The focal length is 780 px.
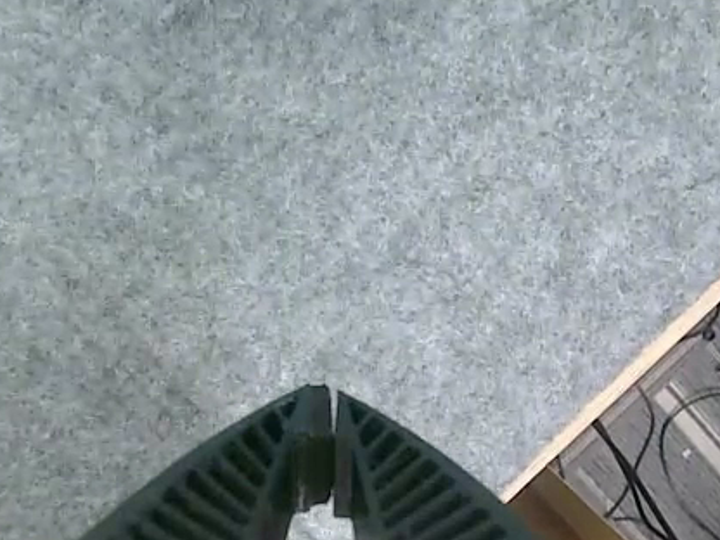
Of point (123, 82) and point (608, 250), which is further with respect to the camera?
point (608, 250)

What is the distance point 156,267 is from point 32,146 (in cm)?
4.7

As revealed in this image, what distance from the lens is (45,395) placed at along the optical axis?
22.9cm

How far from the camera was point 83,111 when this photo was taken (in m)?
0.222

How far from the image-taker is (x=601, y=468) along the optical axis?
1.061 meters

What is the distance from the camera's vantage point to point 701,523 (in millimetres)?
1090

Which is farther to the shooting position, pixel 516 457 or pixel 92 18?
pixel 516 457

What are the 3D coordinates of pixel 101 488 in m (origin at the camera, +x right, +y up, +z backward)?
(-0.077, -0.065, -0.233)

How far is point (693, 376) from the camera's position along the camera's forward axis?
3.457 feet

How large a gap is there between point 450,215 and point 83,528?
145 millimetres

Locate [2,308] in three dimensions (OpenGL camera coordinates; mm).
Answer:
(-101, -11, -225)

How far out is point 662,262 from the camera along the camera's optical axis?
0.253 m

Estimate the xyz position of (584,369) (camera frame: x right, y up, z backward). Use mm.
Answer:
(74, -33, -254)

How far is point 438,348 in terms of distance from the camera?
245 mm

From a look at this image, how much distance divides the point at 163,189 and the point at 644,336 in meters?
0.160

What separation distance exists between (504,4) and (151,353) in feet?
0.486

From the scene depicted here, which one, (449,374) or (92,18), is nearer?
(92,18)

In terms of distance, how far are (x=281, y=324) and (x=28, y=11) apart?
0.364 ft

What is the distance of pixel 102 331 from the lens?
0.230 metres

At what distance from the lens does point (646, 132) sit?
0.246m

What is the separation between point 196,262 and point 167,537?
5.60 inches
